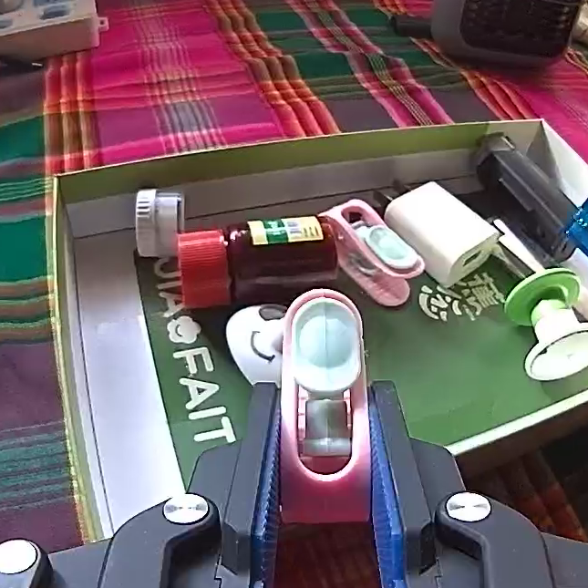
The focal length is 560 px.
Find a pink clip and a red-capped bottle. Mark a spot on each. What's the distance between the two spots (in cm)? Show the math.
Pink clip: at (321, 386), depth ~ 11.0 cm
Red-capped bottle: at (251, 263), depth ~ 19.2 cm
Difference in the image plane ~ 3.3 cm
Depth difference = 19.2 - 11.0 = 8.2 cm
Straight-line distance = sqrt(difference in the image plane**2 + depth difference**2) = sqrt(3.3**2 + 8.2**2) = 8.8 cm
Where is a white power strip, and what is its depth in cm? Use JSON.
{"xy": [47, 24], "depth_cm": 32.1}
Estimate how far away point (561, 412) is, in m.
0.15
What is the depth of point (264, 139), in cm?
29.3
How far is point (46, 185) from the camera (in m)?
0.25
